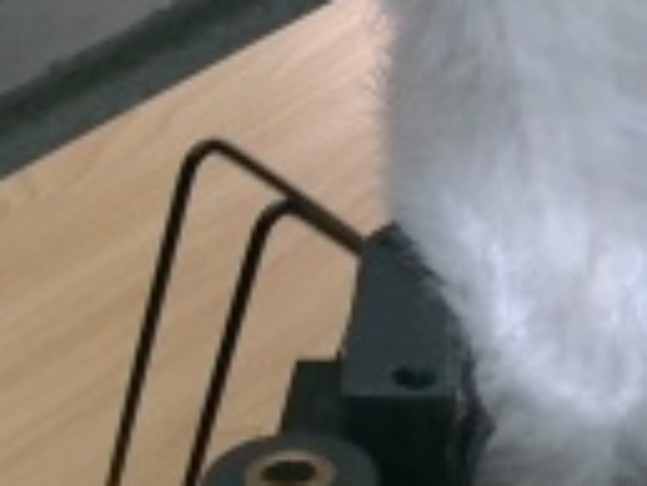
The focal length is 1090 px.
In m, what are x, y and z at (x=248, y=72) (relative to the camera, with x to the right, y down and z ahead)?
(-0.035, -0.082, 0.529)

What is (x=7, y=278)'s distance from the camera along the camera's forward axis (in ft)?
1.513

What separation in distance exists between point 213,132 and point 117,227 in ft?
0.215

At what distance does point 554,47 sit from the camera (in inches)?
3.27

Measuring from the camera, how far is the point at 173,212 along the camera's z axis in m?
0.458

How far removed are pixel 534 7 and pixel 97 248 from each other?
400 mm

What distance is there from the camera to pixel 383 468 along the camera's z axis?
3.02 inches

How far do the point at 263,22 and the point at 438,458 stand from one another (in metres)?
1.502

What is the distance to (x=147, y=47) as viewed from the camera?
5.044 ft

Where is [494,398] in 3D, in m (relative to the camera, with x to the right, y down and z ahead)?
(0.013, 0.012, 0.084)

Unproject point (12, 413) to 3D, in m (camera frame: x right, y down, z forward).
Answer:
(-0.113, 0.063, 0.414)

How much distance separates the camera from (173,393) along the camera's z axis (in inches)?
16.14

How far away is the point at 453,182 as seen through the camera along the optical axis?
9.0 centimetres

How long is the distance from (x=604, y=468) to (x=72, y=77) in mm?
1496

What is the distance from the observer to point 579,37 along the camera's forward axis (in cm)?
8.3

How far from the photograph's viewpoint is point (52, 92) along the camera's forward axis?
1505 mm
